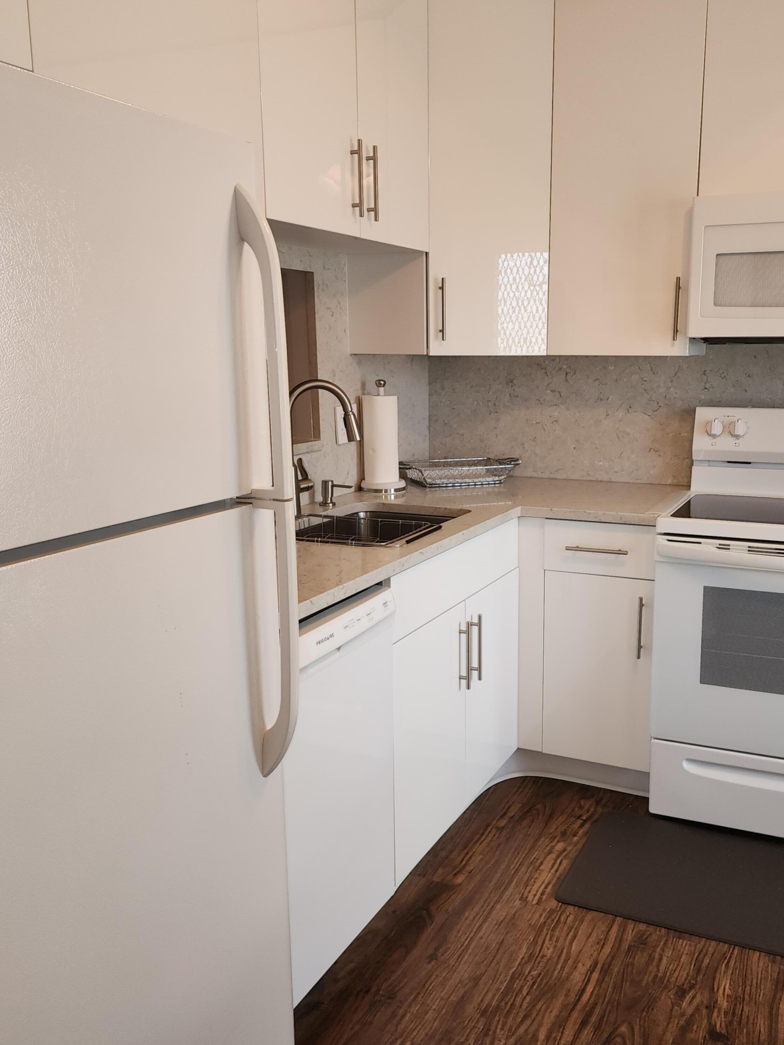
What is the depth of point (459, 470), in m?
2.930
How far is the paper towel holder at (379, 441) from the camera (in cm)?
278.9
